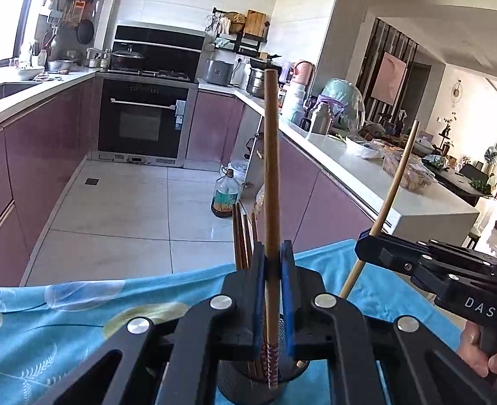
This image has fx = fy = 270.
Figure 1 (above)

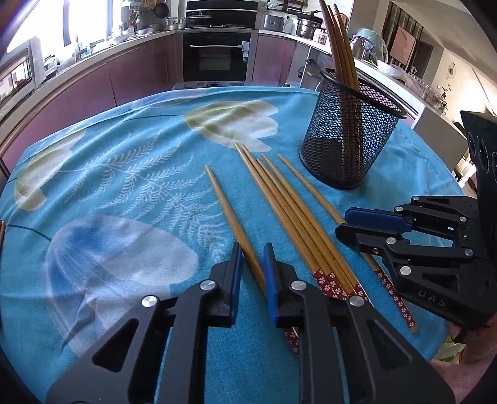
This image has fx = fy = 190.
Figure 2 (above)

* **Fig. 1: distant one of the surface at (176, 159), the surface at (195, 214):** The surface at (176, 159).
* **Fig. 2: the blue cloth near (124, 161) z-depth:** 17cm.
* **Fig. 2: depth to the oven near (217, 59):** 171cm.
